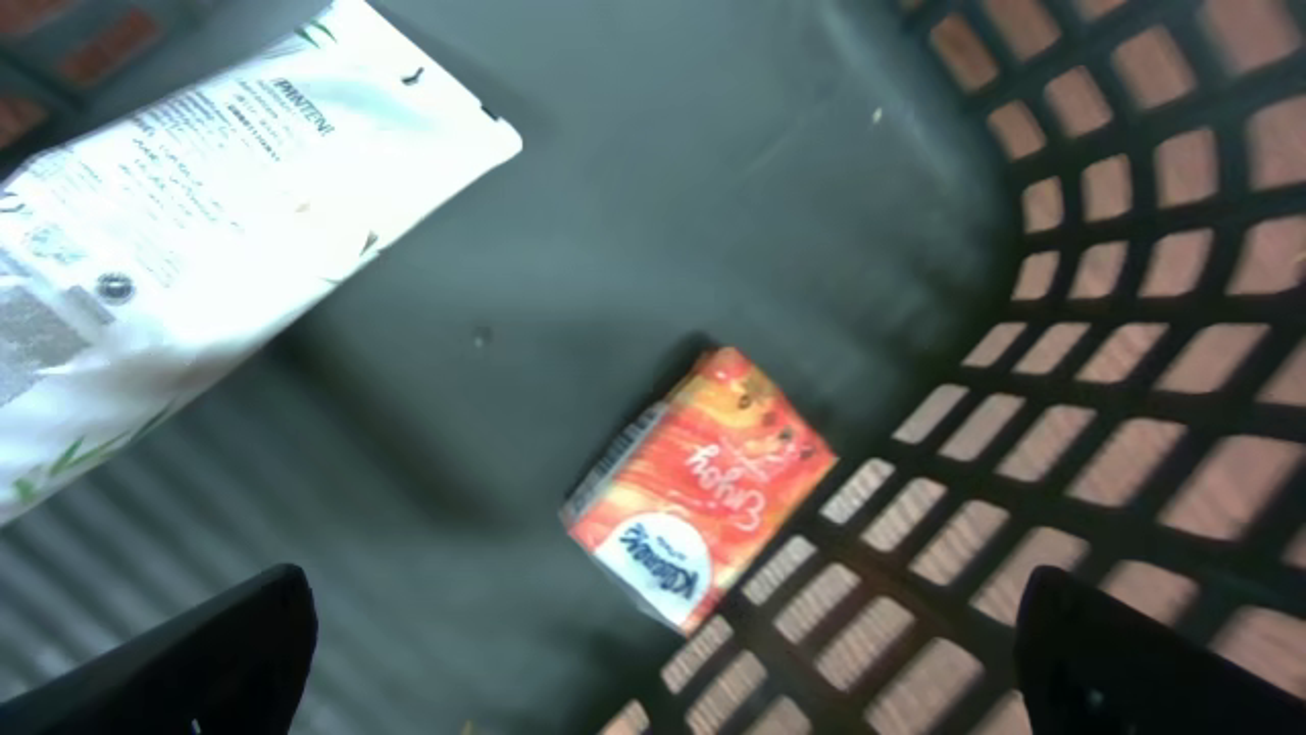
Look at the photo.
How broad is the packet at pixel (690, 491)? It's about 7.6 cm across.
